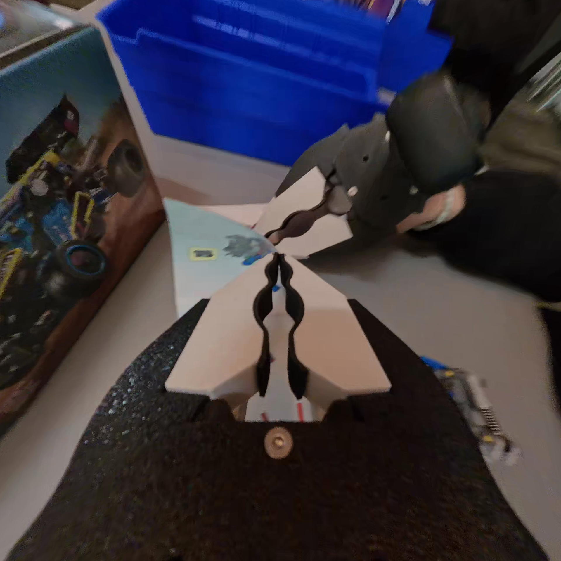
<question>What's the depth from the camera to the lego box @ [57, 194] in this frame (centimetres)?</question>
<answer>Maybe 12.6 centimetres.</answer>
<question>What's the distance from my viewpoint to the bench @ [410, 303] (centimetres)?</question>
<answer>Estimated at 25.0 centimetres.</answer>
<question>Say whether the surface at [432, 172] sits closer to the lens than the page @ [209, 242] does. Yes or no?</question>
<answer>Yes</answer>
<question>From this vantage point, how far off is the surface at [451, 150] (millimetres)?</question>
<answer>I'd estimate 87 millimetres.</answer>
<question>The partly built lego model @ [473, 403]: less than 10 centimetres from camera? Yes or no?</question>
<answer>No</answer>
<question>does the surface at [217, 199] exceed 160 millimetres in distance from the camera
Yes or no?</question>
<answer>Yes</answer>
